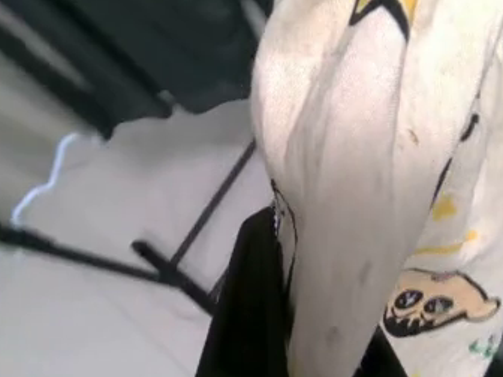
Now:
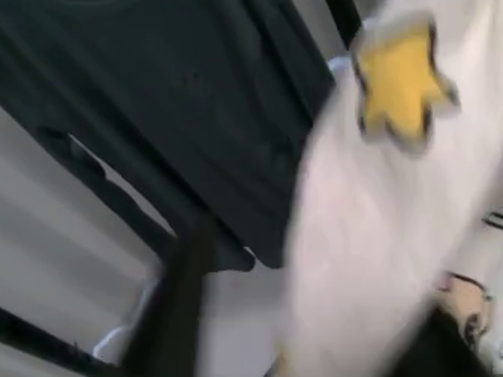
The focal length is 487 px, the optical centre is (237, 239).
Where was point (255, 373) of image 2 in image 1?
[184, 223]
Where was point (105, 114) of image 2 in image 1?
out of view
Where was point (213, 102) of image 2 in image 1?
out of view
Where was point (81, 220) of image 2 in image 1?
out of view
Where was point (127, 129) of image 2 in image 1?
out of view
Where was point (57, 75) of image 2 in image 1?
out of view
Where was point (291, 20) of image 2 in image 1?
out of view
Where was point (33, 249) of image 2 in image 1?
out of view
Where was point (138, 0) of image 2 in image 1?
out of view
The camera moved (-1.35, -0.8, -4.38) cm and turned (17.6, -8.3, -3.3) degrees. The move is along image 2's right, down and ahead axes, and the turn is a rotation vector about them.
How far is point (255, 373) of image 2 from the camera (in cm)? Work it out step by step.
Match in image 1: (184, 223)
Lens distortion: small
With the camera's turn undone = (184, 223) rotated by (-17.6, 8.3, 3.3) degrees = (251, 375)
Disparity in x = 251 - 255 = -4 px, too small to triangulate
Depth by eye ≈ 125.2 cm
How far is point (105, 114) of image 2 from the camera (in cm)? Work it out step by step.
Match in image 1: out of view, so can't triangulate
Depth by eye ≈ 67.5 cm
